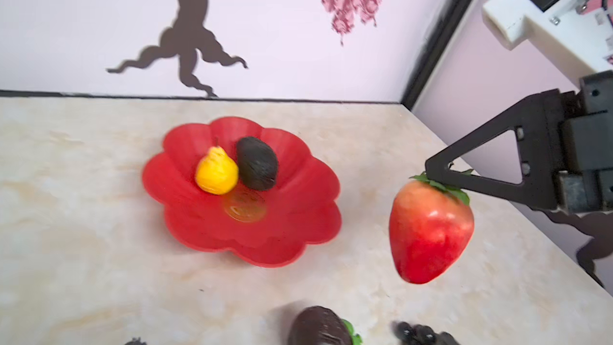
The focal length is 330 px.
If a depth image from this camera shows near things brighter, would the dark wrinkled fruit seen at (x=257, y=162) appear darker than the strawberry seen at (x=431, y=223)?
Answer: yes
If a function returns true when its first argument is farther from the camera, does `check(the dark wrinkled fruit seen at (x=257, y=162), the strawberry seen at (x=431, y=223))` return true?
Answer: yes
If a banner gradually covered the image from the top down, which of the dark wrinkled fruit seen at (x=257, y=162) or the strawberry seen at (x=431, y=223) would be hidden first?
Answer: the dark wrinkled fruit
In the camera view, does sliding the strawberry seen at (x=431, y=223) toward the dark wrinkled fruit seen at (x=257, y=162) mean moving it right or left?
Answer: left
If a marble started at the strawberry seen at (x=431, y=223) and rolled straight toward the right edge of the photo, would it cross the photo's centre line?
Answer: no
